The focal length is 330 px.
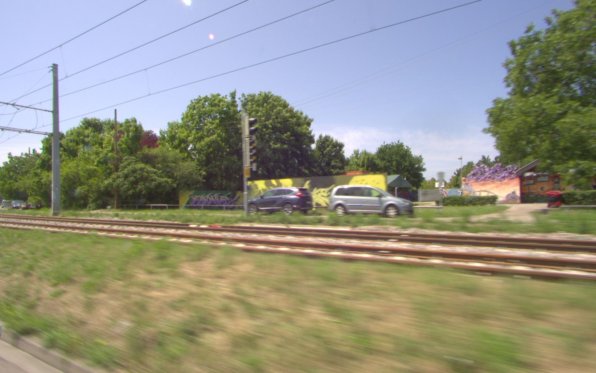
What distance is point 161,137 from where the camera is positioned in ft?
126

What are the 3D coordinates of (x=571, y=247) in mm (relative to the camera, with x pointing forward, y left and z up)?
(6608, -5450, -1167)

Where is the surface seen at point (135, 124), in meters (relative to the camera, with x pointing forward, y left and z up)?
(34.86, 17.44, 6.34)

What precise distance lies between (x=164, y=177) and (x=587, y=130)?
33022 millimetres

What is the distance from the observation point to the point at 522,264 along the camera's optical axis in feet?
17.6

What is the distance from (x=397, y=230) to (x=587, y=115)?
16.6m

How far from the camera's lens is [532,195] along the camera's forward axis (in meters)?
38.5

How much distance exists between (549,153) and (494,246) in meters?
16.4

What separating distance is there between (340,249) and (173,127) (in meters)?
36.2

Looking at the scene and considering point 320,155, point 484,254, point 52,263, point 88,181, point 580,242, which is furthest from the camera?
point 320,155

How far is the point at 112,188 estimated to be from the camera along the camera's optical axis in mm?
33612

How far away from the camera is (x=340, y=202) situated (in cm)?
1719

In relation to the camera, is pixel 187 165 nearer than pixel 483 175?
Yes

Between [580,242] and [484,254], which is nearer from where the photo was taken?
[484,254]

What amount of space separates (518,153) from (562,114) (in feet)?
11.1

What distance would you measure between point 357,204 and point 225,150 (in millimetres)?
27940

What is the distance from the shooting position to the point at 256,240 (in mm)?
8068

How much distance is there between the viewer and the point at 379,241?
8175 millimetres

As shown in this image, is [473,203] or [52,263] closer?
[52,263]

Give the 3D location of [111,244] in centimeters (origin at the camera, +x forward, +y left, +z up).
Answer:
(603, 350, -105)

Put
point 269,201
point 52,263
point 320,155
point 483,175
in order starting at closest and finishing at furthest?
1. point 52,263
2. point 269,201
3. point 483,175
4. point 320,155

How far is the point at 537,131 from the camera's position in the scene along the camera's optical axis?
19.7 meters

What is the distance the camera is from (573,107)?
1959 centimetres
